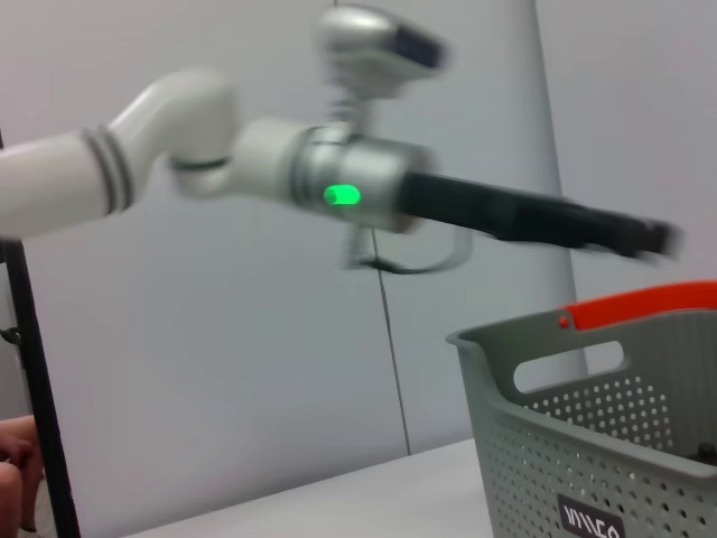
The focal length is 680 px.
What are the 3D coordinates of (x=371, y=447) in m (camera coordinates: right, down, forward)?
(0.007, 0.224, 0.860)

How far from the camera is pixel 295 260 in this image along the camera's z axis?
0.817 m

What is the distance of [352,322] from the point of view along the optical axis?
844 millimetres

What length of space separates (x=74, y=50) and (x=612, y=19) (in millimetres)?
587

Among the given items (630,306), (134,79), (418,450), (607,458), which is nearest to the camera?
(607,458)

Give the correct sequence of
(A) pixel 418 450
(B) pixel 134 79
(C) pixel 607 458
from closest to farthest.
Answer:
(C) pixel 607 458 < (B) pixel 134 79 < (A) pixel 418 450

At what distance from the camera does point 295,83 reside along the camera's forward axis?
802 millimetres

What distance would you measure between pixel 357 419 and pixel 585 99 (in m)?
0.481

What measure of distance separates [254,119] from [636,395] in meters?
0.502

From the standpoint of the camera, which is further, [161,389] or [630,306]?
[161,389]

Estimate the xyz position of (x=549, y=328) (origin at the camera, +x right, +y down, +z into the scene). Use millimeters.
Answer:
(155, 49, 574)

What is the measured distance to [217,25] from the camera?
0.771 m

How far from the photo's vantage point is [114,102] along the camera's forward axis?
0.744 m

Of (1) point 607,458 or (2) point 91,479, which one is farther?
(2) point 91,479

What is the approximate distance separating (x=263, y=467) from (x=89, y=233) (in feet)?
1.108

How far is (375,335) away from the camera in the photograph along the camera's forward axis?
0.855 m

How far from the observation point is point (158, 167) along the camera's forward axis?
0.763 meters

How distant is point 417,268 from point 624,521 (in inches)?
21.08

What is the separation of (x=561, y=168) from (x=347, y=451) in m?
0.453

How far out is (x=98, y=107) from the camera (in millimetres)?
740

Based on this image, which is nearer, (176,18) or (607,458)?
(607,458)

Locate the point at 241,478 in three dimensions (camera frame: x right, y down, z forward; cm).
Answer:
(-14.7, 24.5, 80.9)

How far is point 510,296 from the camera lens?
909 millimetres
